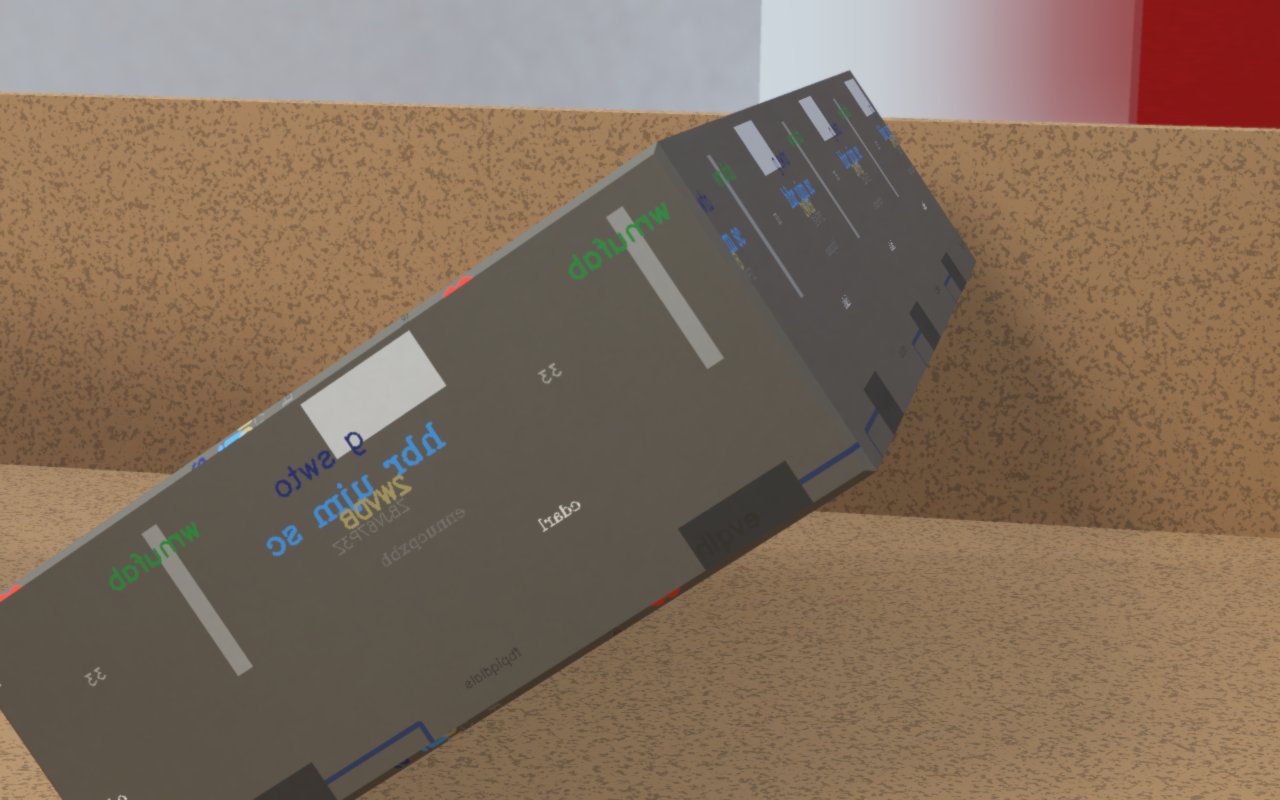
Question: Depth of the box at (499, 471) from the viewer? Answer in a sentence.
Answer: In this image, the depth of the box at (499, 471) is roughly 238 millimeters.

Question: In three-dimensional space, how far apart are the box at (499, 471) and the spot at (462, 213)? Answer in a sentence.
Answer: The vector from the box at (499, 471) to the spot at (462, 213) has a length of 224 millimeters.

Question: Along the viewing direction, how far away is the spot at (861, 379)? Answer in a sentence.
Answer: The depth of the spot at (861, 379) is 251 millimeters.

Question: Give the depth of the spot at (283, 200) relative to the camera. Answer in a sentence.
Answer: The distance from the camera to the spot at (283, 200) is 463 millimeters.

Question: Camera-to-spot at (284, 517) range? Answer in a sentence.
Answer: From the look of it, the spot at (284, 517) is 243 millimeters from the camera.

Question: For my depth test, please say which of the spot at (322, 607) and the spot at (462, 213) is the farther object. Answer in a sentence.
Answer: Given the spot at (322, 607) and the spot at (462, 213), the farther one from the lens is the spot at (462, 213).

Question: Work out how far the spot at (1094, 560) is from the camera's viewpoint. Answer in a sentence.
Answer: From the viewpoint of this photo, the spot at (1094, 560) is 420 millimeters away.

